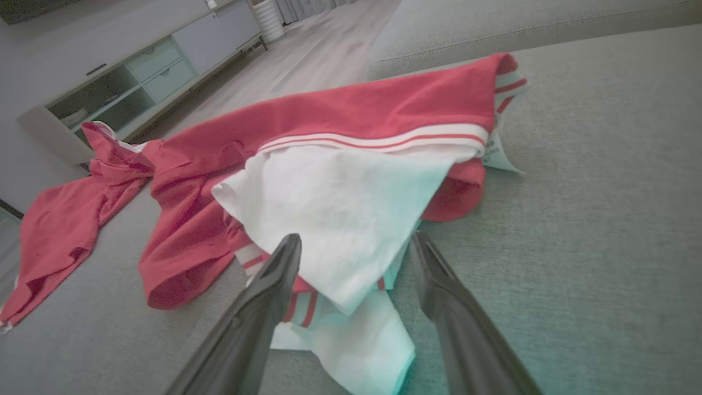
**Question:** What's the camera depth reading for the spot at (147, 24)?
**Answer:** It's roughly 2.057 m from the lens.

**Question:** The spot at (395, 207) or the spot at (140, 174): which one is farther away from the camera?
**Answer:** The spot at (140, 174), I'd say.

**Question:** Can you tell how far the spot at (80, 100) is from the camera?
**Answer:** That's 1.524 m.

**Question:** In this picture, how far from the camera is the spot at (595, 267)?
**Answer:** Roughly 0.119 m.

